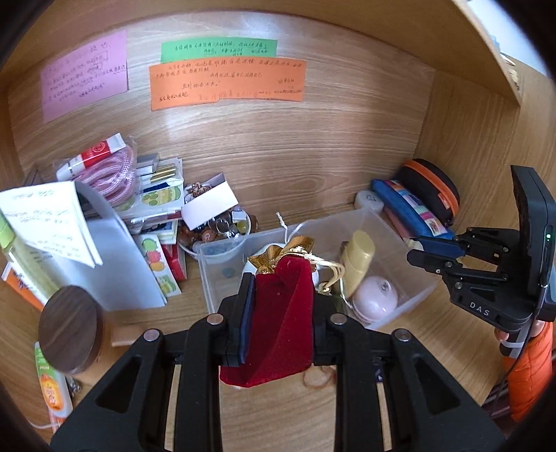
need distance the red velvet pouch @ column 278, row 320 to the spot at pixel column 156, row 230
~0.184 m
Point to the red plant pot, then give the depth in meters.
not in the image
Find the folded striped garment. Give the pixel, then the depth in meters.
no folded striped garment visible
Locate the pink round case and estimate the distance from the camera (meters).
column 374, row 296, 0.232 m
